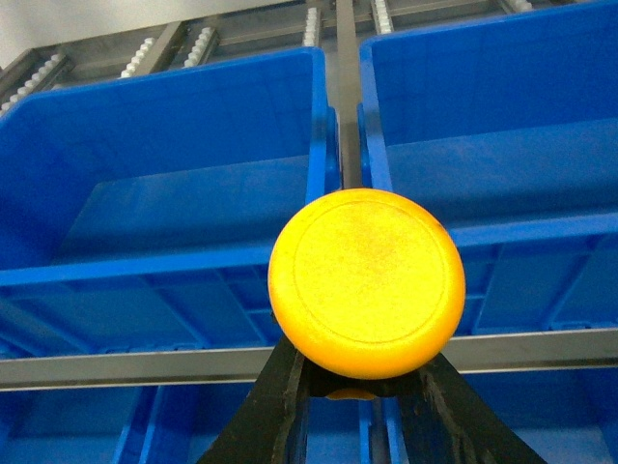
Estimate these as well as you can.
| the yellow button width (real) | 36 millimeters |
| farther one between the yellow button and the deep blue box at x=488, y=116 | the deep blue box |
